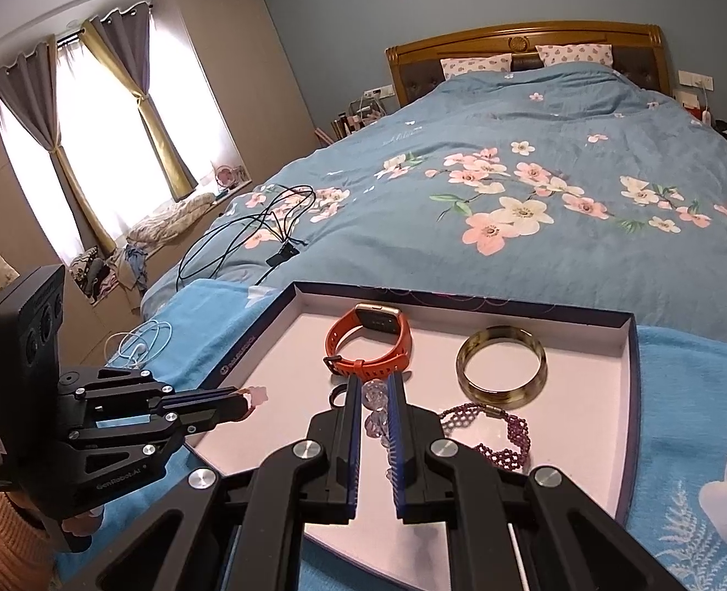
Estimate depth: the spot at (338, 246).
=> around 545 millimetres
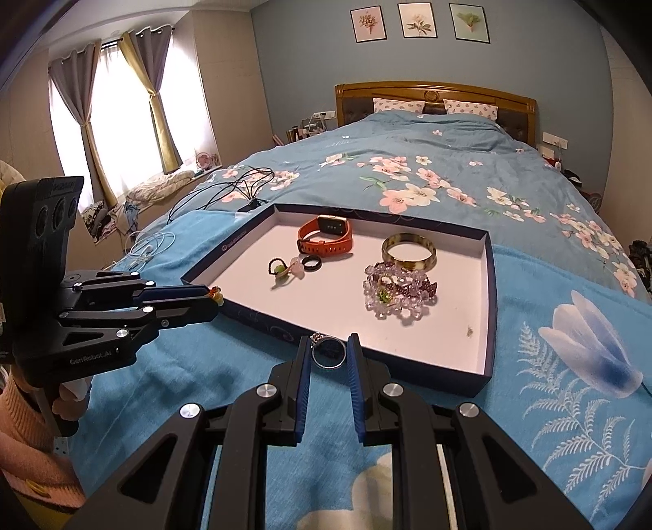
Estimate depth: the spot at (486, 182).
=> around 687 millimetres
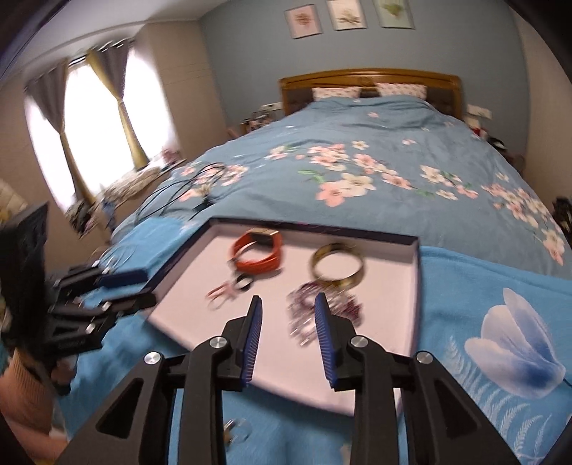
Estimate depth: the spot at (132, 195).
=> around 1703 millimetres
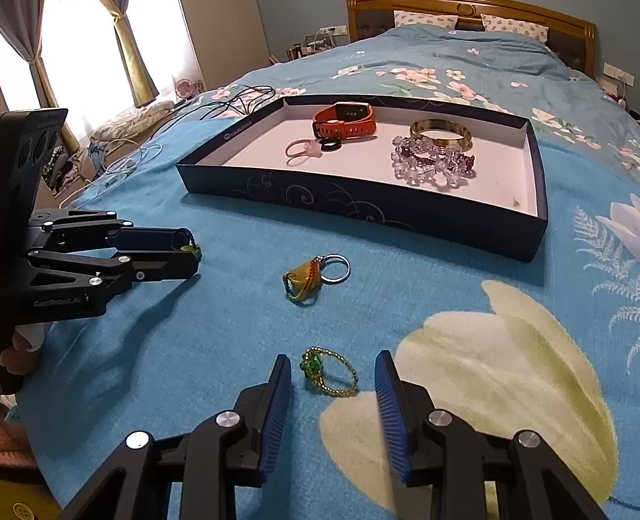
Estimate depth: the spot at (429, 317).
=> around 137 millimetres
